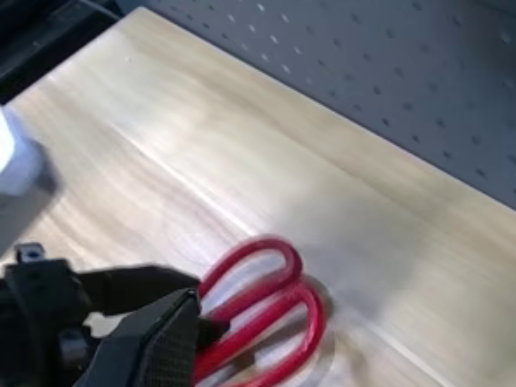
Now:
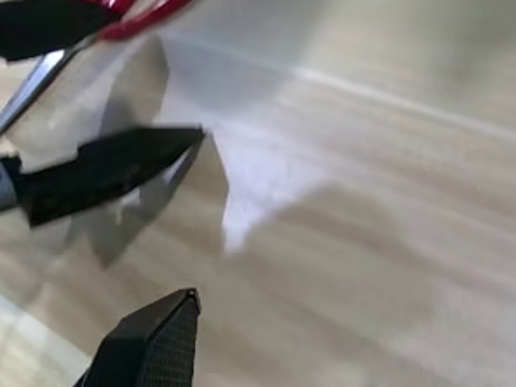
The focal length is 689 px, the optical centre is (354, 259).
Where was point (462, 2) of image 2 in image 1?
[505, 319]
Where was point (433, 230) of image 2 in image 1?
out of view
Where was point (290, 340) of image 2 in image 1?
out of view
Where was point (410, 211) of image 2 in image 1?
out of view
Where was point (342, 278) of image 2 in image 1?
out of view
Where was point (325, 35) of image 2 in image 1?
[397, 303]
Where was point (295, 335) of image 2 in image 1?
out of view
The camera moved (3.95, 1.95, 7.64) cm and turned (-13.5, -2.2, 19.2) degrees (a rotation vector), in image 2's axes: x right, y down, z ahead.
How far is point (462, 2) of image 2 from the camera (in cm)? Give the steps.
In image 1: (505, 319)
Lens distortion: small
With the camera's turn undone = (505, 319) rotated by (13.5, 2.2, -19.2) degrees = (519, 99)
Parallax in y = 99 - 2 = 97 px
Pixels from centre = 99 - 259 = -160 px
Depth = (focal length * move down - pixels from centre * move ahead) / parallax = (689 * 1.95 - (-160) * 7.64) / 97 = (1343.55 - (-1222.4)) / 97 = 2565.95 / 97 = 26.5 cm
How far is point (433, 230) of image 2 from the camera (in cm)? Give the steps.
In image 1: out of view, so can't triangulate
Depth ~ 24.0 cm
